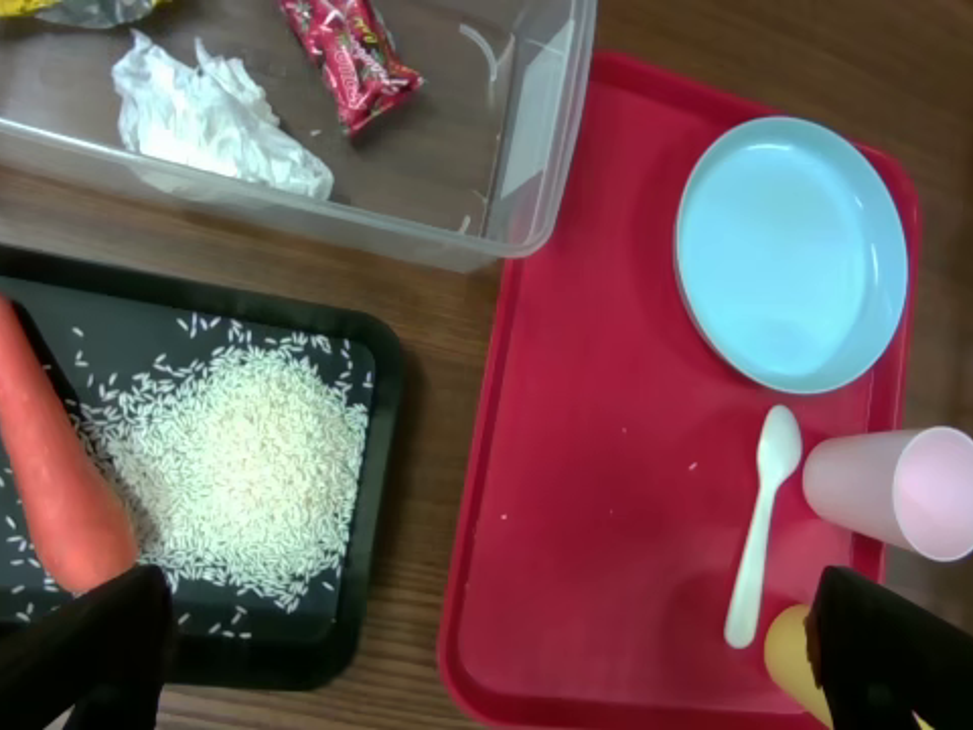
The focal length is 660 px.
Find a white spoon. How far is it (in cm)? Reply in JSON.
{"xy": [783, 439], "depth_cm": 43.6}
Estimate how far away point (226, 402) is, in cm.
34.5
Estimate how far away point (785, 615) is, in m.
0.42
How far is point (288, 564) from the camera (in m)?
0.35
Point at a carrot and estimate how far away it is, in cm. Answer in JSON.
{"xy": [80, 526], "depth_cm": 29.3}
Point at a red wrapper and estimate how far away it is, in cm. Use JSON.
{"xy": [341, 31], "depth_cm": 35.0}
